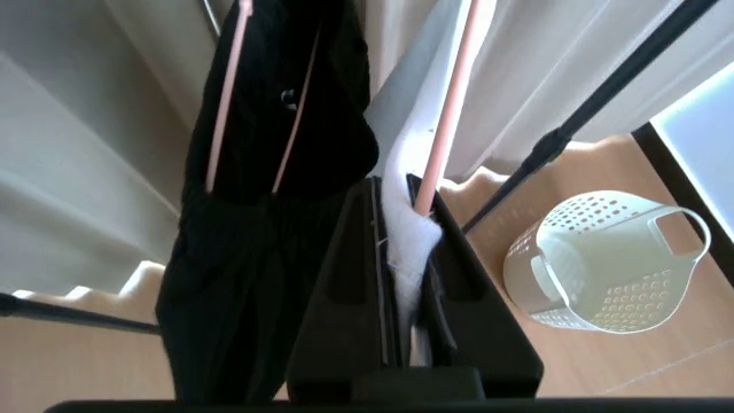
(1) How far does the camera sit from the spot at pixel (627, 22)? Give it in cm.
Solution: Measured from the camera, the spot at pixel (627, 22) is 67.4 cm away.
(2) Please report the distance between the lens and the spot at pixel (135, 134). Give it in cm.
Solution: The spot at pixel (135, 134) appears at a camera distance of 56.8 cm.
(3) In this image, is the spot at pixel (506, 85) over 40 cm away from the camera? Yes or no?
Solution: Yes.
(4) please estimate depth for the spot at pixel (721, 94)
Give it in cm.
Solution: The distance from the camera to the spot at pixel (721, 94) is 109.9 cm.
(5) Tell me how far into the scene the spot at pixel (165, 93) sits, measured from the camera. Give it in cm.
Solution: The distance from the camera to the spot at pixel (165, 93) is 53.3 cm.
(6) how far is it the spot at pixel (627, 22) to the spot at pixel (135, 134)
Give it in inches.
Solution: From the spot at pixel (627, 22) to the spot at pixel (135, 134) it is 34.3 in.
